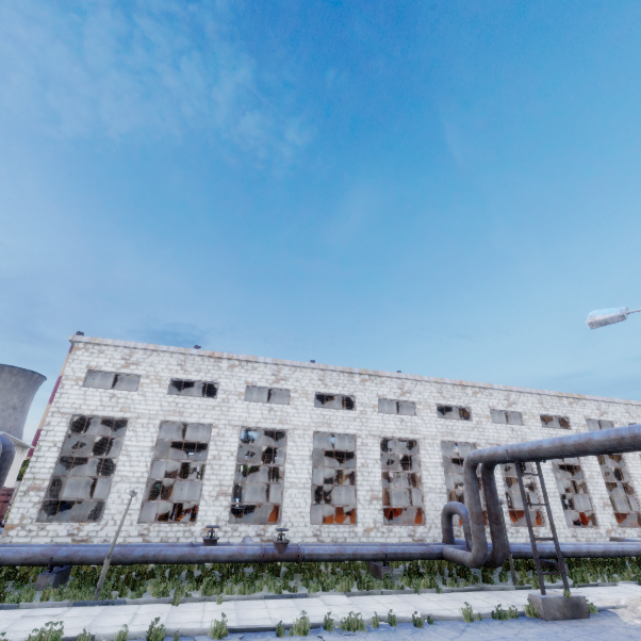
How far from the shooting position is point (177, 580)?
43.4ft

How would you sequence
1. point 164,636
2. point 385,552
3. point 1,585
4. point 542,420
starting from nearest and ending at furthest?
1. point 164,636
2. point 1,585
3. point 385,552
4. point 542,420

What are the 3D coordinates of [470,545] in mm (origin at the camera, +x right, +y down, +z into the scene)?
(7001, 10651, 15695)

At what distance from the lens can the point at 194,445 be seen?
1369 inches

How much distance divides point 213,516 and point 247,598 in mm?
7109

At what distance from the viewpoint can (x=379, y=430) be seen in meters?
22.5

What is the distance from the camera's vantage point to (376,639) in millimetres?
8772

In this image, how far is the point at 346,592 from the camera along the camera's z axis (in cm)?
1252

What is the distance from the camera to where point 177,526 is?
17.5m

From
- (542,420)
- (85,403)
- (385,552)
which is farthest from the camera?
(542,420)

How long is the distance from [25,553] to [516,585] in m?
19.8

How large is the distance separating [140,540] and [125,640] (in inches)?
399

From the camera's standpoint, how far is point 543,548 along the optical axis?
17.4 metres

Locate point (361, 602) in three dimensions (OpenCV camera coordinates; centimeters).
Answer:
(146, 1010, 1191)

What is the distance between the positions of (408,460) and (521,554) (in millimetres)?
23358

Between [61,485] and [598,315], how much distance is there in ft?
89.4

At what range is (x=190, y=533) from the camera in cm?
1748

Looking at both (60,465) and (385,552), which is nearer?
(385,552)

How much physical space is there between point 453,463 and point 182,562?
118ft

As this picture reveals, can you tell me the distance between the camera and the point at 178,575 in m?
13.6

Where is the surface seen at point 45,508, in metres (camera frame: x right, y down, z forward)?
(-15.17, 10.49, 18.67)

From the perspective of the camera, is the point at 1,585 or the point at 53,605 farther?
the point at 1,585

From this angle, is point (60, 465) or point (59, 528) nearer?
point (59, 528)
